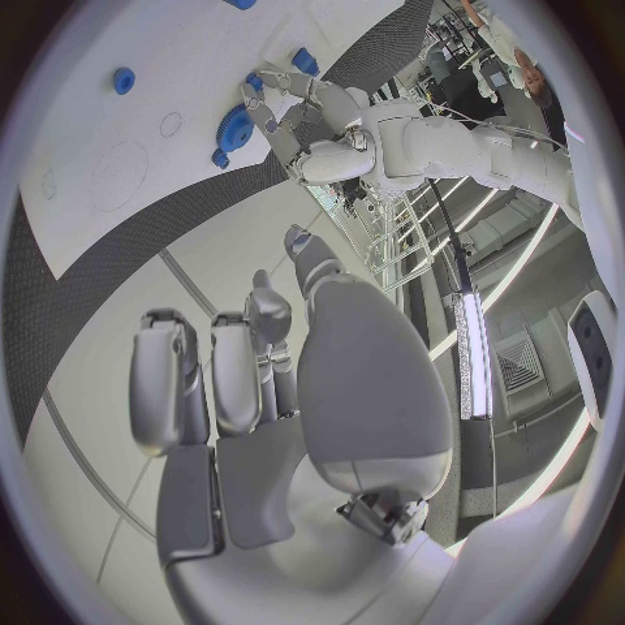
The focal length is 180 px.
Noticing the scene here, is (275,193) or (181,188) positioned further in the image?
(275,193)

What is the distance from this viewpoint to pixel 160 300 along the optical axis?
0.774 m

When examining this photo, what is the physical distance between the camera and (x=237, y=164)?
0.261 metres

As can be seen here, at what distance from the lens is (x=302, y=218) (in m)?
1.159

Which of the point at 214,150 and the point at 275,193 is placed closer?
the point at 214,150

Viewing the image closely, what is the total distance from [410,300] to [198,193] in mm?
3213

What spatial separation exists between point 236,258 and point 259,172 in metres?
0.722

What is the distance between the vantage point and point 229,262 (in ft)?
3.283

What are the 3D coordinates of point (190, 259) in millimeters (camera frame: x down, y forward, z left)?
(-244, 883, 677)

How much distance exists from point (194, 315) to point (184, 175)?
0.891m

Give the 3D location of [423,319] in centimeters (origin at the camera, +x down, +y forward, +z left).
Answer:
(10.3, 245.6, -189.2)

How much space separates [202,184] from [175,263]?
2.747ft

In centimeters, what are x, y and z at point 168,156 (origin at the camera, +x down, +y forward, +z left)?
(-13.6, 12.7, 15.0)

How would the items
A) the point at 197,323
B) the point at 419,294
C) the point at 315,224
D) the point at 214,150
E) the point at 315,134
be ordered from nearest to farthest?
the point at 214,150, the point at 315,134, the point at 197,323, the point at 315,224, the point at 419,294

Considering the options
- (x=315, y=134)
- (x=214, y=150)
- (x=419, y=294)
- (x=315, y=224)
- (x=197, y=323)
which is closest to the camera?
(x=214, y=150)

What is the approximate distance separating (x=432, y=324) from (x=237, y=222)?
9.347 feet

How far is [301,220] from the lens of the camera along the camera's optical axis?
3.795ft

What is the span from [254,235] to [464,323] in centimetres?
113.3

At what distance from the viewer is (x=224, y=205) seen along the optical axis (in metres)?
0.357

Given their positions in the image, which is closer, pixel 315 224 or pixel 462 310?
pixel 462 310

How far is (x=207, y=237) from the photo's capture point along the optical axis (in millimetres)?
920

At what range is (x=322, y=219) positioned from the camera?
3.841 ft

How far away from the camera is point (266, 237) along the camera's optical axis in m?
1.080
